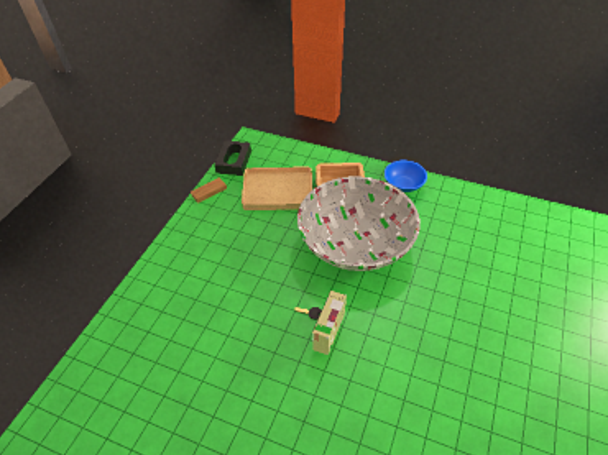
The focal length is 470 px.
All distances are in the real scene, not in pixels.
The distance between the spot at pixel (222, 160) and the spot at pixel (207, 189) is 8 cm.
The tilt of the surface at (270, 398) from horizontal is 0 deg.
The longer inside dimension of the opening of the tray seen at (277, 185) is 13 cm.
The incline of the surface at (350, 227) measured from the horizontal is 0 deg.
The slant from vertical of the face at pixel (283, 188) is 90 deg.
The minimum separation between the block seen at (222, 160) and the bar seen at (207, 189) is 2 cm.
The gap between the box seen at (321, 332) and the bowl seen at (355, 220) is 5 cm.
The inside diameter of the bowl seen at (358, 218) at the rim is 20 cm.
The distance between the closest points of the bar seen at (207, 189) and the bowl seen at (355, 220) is 19 cm.
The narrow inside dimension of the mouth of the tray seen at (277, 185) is 10 cm.
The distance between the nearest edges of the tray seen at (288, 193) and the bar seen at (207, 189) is 3 cm.
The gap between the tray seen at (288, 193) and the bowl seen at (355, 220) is 3 cm.
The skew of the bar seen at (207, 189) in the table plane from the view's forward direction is 54 deg.
